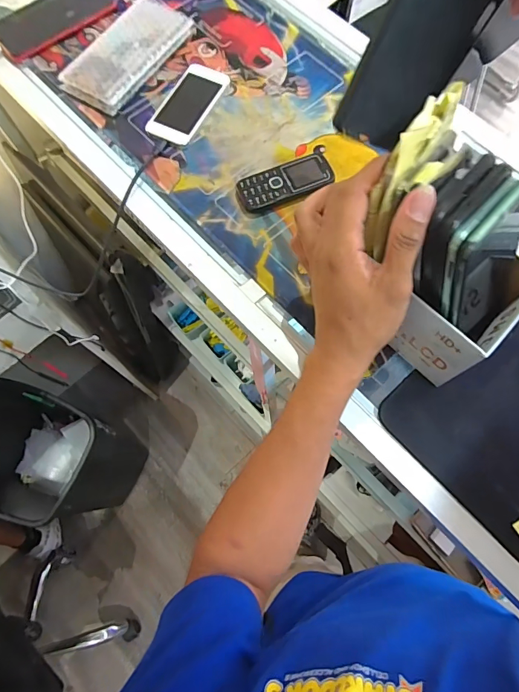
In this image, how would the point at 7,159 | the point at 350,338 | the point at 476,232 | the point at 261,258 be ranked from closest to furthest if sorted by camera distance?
the point at 476,232 < the point at 350,338 < the point at 261,258 < the point at 7,159

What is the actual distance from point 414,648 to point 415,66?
39.3cm

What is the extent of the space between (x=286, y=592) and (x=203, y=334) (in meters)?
0.784

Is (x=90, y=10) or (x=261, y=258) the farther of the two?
(x=90, y=10)

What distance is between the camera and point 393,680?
0.194m

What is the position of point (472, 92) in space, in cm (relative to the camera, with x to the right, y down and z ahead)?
(87.4, -101.5, 165.8)

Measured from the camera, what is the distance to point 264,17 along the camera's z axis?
1.952ft

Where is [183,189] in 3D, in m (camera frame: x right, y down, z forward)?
(-0.088, -0.181, 0.491)

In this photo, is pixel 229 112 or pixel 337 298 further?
pixel 229 112

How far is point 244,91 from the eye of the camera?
21.39 inches

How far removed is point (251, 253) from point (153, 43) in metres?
0.331

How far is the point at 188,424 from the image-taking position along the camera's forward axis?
143.7cm

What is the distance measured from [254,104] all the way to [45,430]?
1.186 metres

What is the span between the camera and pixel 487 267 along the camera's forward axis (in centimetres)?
34.5

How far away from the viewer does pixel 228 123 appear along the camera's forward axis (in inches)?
20.65

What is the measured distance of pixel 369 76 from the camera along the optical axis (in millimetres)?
283

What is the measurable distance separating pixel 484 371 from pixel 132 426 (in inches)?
50.49

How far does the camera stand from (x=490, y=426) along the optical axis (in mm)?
368

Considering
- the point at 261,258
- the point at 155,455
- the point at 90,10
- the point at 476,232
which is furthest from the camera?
the point at 155,455

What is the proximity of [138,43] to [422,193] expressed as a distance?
48.6 centimetres

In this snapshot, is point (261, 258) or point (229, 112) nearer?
point (261, 258)

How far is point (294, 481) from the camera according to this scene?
1.074 ft

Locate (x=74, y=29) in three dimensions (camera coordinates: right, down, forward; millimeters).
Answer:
(-248, -422, 595)
